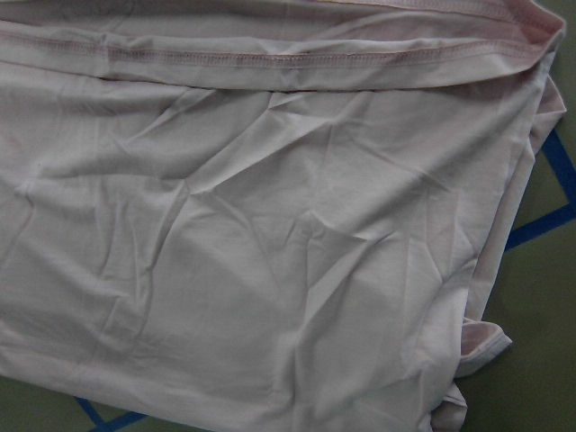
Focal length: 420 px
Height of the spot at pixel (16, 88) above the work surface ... 0.0 in.
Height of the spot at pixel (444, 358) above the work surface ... 0.9 in.
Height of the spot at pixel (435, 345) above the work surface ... 0.7 in.
